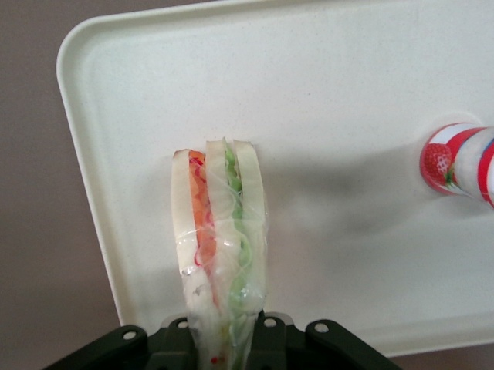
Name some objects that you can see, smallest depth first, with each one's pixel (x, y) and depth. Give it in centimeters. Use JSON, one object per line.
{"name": "red white strawberry container", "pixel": [458, 159], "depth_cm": 17.5}
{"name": "white tray", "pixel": [338, 102], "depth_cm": 20.1}

